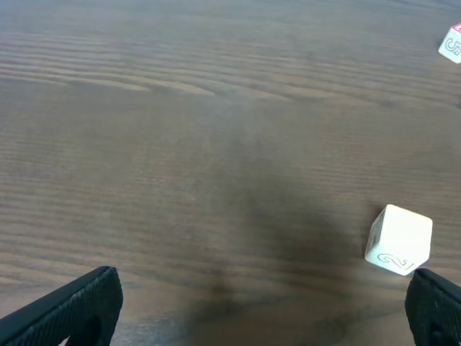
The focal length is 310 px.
Find: distance between gripper tips and the block located at (400, 230).
A) 5.9 centimeters B) 1.2 centimeters C) 2.7 centimeters D) 12.7 centimeters

D)

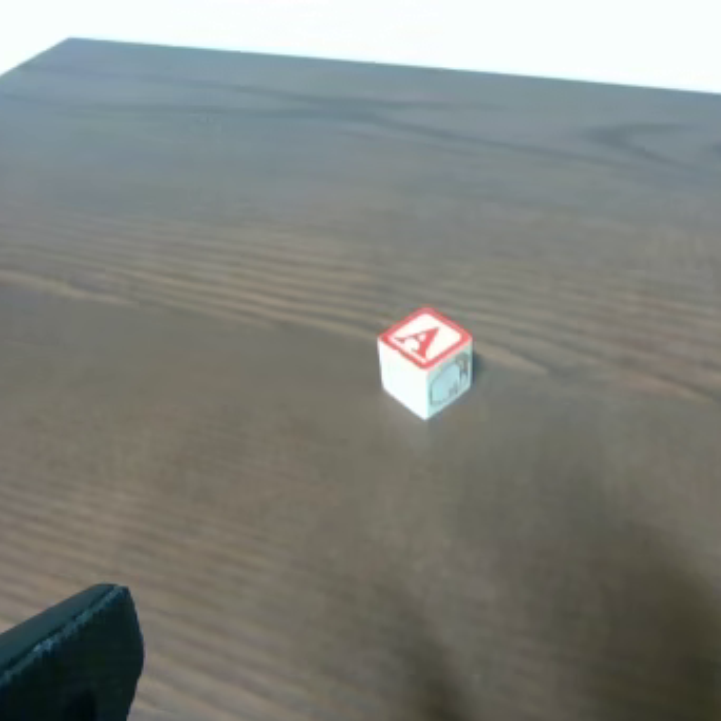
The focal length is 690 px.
Find: distance between gripper tips and the block located at (426, 344).
A) 88.9 centimeters B) 19.9 centimeters C) 42.1 centimeters

B)

